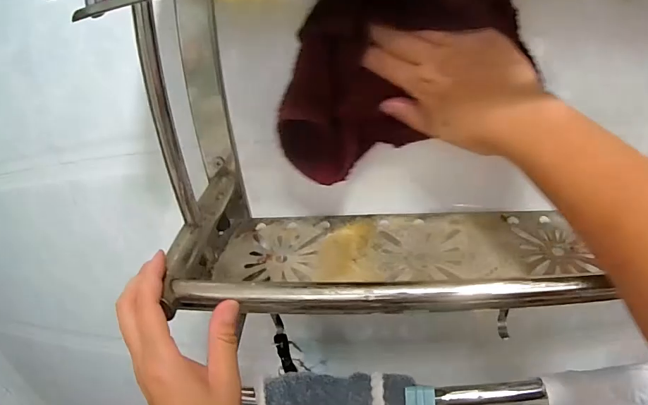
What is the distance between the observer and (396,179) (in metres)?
0.369

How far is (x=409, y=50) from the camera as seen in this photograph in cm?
27.5

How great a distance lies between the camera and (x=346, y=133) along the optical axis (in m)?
0.305

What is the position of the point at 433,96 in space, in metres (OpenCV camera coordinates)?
(0.071, -0.071, 0.277)

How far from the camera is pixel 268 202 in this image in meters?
0.405

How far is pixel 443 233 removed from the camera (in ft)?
1.103

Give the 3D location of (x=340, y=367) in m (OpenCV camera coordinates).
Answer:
(0.012, 0.201, 0.513)

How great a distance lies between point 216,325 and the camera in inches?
10.23

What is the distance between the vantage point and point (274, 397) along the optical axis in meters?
0.334

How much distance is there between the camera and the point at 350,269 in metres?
0.321

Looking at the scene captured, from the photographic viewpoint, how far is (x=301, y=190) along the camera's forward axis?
1.279ft

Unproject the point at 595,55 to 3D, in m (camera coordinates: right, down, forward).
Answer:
(0.202, -0.119, 0.273)
